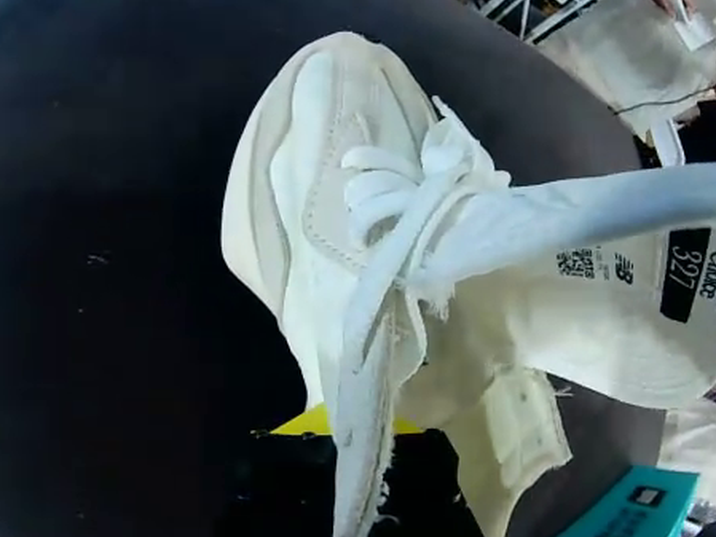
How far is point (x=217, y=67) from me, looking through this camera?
18.0 centimetres.
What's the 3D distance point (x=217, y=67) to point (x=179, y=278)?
14.0 centimetres.
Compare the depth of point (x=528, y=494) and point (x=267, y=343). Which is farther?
Point (x=528, y=494).
